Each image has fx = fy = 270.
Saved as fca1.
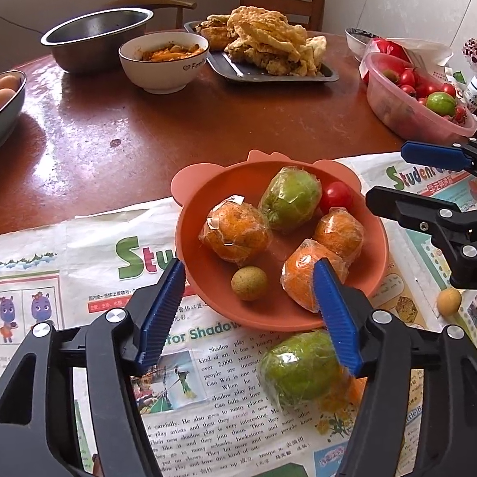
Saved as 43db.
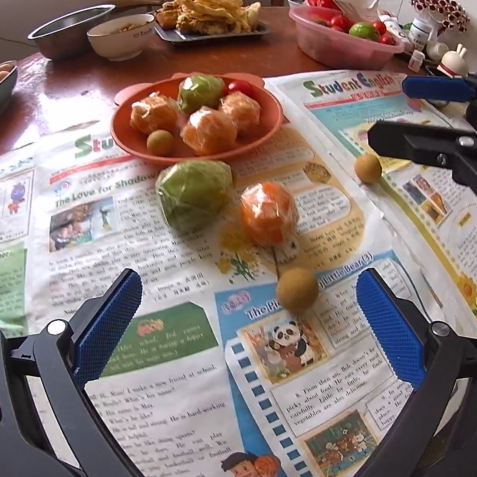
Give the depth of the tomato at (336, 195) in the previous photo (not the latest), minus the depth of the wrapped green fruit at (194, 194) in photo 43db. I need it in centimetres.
3.9 centimeters

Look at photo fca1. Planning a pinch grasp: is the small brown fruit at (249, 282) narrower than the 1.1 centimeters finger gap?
no

